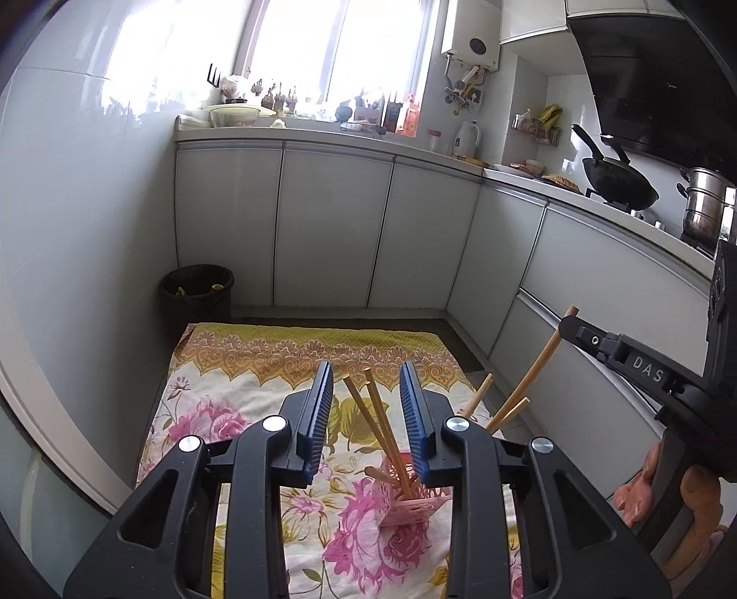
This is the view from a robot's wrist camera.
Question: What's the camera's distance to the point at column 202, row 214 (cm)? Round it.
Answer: About 87 cm

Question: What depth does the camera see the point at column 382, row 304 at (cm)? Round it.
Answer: About 127 cm

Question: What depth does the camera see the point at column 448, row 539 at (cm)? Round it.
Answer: About 27 cm

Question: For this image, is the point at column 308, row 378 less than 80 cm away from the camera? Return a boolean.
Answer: True

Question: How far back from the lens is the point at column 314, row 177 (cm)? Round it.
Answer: About 92 cm

